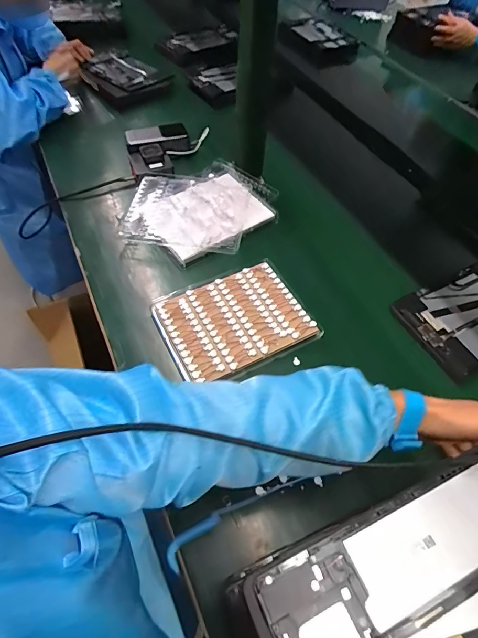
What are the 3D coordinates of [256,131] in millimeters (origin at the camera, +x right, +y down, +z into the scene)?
(42, -462, 931)

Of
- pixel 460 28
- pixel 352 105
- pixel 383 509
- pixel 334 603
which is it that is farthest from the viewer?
pixel 352 105

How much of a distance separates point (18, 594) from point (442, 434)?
346mm

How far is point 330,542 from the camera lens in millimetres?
260

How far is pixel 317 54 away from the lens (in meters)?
1.25

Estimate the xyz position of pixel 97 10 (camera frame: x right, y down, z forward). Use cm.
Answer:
(-45.7, -99.7, 121.6)

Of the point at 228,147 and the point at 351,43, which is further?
the point at 351,43

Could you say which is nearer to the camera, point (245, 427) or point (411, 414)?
point (245, 427)

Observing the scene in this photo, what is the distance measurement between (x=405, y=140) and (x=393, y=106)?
14.8 centimetres

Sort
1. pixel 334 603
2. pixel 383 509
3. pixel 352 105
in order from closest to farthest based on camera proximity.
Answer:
pixel 334 603
pixel 383 509
pixel 352 105

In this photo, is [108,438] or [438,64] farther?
[438,64]

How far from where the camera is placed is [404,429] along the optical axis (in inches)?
14.14

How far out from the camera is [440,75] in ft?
4.21

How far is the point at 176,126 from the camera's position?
0.80 m

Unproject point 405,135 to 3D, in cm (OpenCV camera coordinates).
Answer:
(65.1, -71.4, 146.8)

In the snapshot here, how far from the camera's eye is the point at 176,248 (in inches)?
25.11

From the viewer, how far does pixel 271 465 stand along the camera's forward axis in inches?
12.94

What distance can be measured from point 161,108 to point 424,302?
85.6 centimetres

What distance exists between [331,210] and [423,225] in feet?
2.06

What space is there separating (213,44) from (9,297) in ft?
3.62

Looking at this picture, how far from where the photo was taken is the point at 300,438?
32.8 centimetres

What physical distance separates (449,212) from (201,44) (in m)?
0.95

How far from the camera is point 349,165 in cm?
113.0
